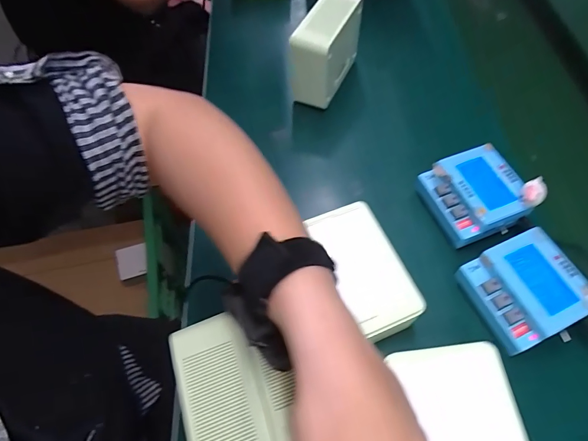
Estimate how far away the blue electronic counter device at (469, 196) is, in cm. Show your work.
Edges: (449, 156), (500, 232)
Actual size ~ 11.2 cm
Size in the image = sqrt((500 - 449)**2 + (232 - 156)**2) = 92 px
Focal length ~ 370 px
Depth = focal length * actual size / size in the image = 370 * 11.2 / 92 = 45.0 cm
